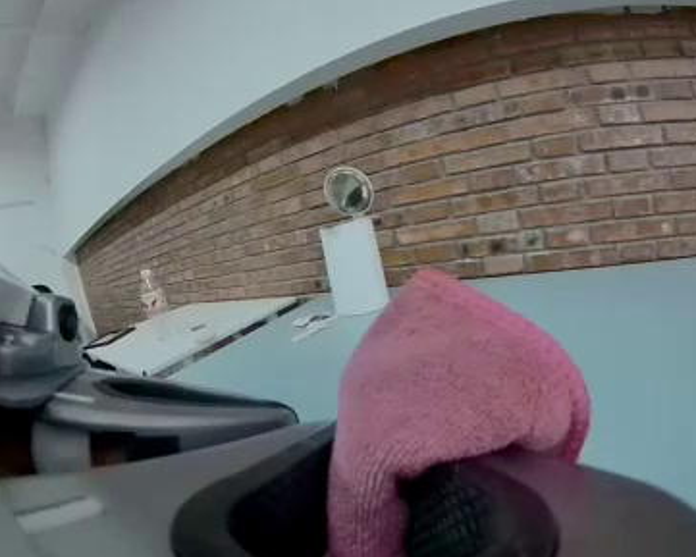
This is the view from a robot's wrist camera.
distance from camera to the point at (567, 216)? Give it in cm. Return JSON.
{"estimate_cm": 61.3}
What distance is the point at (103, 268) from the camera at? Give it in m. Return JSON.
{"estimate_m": 2.222}
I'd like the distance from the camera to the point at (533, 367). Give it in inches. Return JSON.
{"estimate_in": 2.9}
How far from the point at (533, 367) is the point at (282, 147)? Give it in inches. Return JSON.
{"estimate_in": 42.5}
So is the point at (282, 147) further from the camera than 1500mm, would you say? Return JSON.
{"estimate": false}
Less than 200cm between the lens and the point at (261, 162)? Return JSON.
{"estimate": true}
